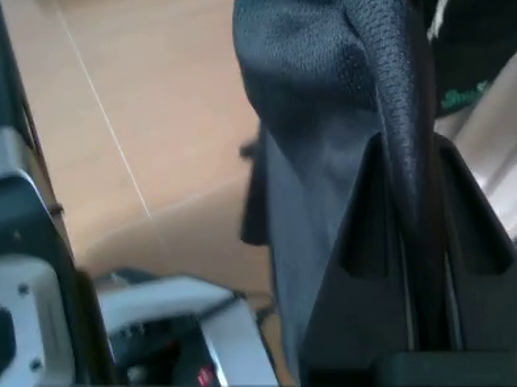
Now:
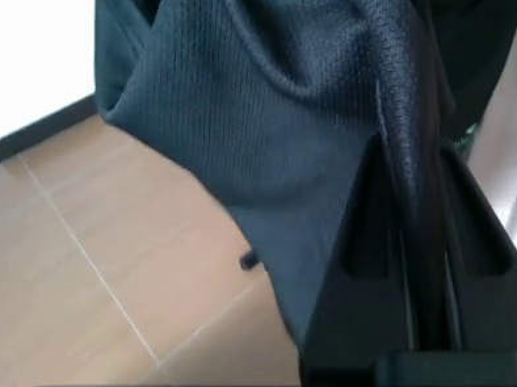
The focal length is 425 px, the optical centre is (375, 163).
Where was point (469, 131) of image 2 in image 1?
[479, 87]
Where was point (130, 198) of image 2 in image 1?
[150, 63]
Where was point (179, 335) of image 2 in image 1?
[172, 196]
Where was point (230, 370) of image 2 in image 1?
[211, 238]
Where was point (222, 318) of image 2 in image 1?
[213, 192]
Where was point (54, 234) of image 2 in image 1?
[73, 76]
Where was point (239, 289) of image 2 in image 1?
[234, 172]
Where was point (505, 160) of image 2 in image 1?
[504, 122]
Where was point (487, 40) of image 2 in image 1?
out of view
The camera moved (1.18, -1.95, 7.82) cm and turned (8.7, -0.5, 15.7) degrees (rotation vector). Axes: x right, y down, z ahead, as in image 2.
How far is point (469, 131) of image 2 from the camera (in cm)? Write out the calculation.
Match in image 1: (479, 87)
Lens distortion: small
With the camera's turn undone = (479, 87) rotated by (-8.7, 0.5, -15.7) degrees = (465, 126)
Parallax in y = 126 - 131 = -5 px, too small to triangulate
Depth: about 73.2 cm
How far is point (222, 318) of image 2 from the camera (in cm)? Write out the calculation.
Match in image 1: (213, 192)
Lens distortion: small
With the camera's turn undone = (213, 192) rotated by (-8.7, 0.5, -15.7) degrees = (236, 301)
Parallax in y = 301 - 318 = -17 px
Pixels from centre = 301 - 163 = 138 px
Depth = (focal length * move down - pixels from centre * move ahead) / parallax = (425 * (-1.95) - 138 * 7.82) / (-17) = (-828.75 - 1079.16) / (-17) = -1907.91 / (-17) = 112.2 cm
